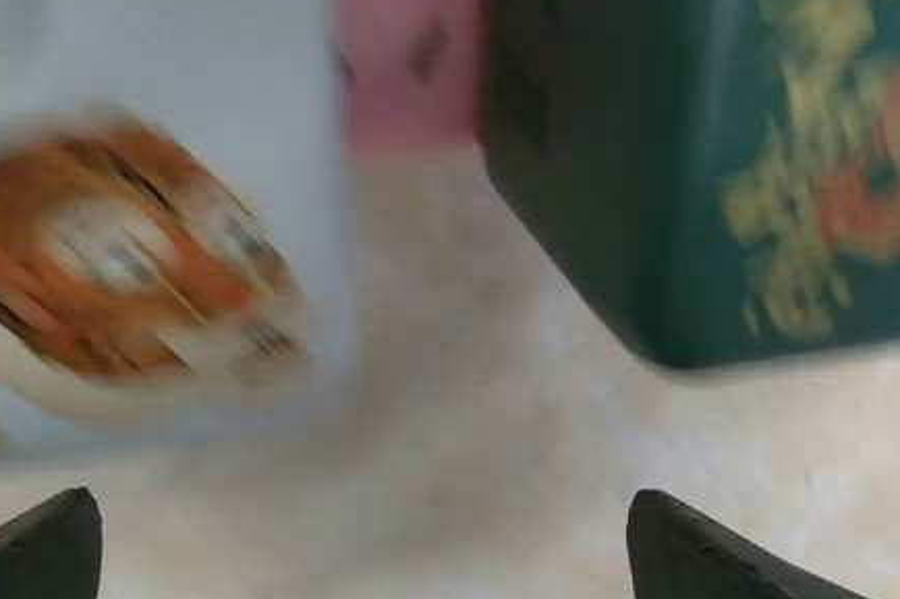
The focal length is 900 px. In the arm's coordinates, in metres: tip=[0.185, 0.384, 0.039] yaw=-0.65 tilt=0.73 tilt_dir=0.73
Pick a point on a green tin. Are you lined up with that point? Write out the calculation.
Green tin: pixel (838, 79)
Spot straight below the gripper: (347, 469)
Error right in the picture ≈ 0.029 m
Error up in the picture ≈ 0.057 m
Picture right, in the arm's axes = (cos(yaw), sin(yaw)) = (cos(-0.65), sin(-0.65)) = (0.796, -0.605)
Picture up, in the arm's axes = (-sin(yaw), cos(yaw)) = (0.605, 0.796)
Move = error right · picture right + error up · picture up = 0.029 · (0.796, -0.605) + 0.057 · (0.605, 0.796) = (0.058, 0.028) m
Goal = tip + move = (0.185, 0.384) + (0.058, 0.028) = (0.243, 0.412) m
Length of the move = √(0.058² + 0.028²) = 0.064 m
Lined up (within 0.02 m)? 0.064 ≥ 0.02, so no
